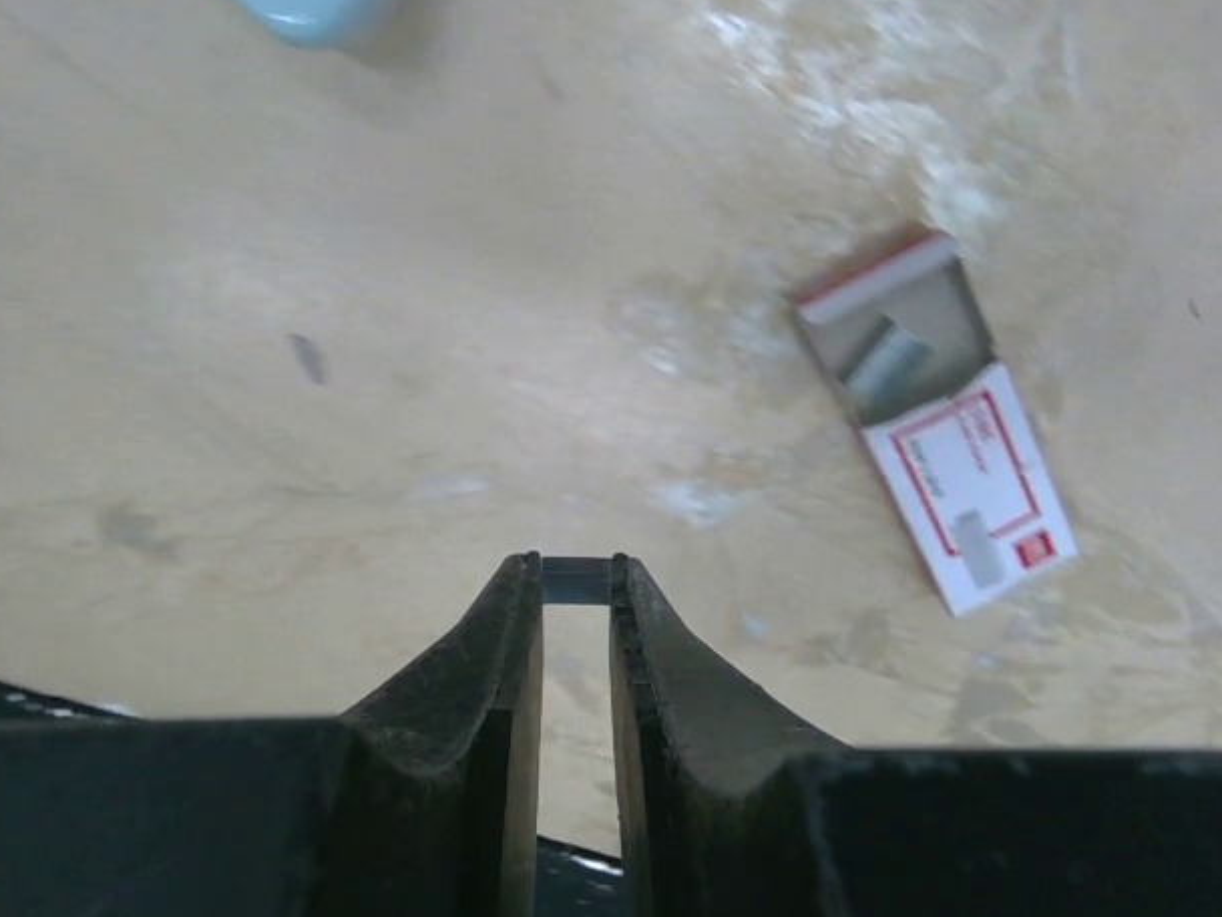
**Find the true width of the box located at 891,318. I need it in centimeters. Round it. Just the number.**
4

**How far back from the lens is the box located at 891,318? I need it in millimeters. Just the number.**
223

